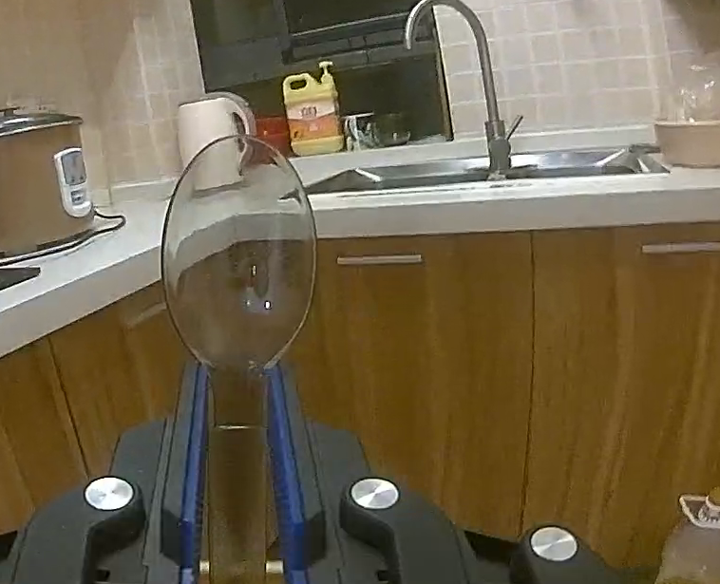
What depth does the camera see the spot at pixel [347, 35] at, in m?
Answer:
1.483 m
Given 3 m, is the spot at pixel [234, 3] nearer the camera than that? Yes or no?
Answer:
yes
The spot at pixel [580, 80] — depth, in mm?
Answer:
1301 mm
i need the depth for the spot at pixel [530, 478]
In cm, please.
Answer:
102.0 cm
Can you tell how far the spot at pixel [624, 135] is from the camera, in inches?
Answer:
50.4 in
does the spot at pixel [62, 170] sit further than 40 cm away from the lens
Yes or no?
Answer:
yes
